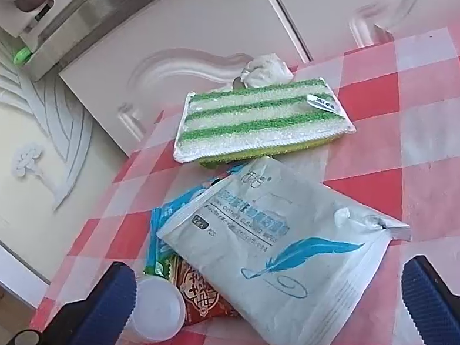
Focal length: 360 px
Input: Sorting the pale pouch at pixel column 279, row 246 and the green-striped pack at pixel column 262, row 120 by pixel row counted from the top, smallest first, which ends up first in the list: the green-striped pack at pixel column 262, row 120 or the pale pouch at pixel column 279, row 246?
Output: The green-striped pack
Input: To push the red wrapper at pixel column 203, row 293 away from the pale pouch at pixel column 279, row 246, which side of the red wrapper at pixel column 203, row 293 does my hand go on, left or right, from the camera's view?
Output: Right
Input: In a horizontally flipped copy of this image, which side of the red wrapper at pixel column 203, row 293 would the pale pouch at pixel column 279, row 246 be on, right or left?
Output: Left
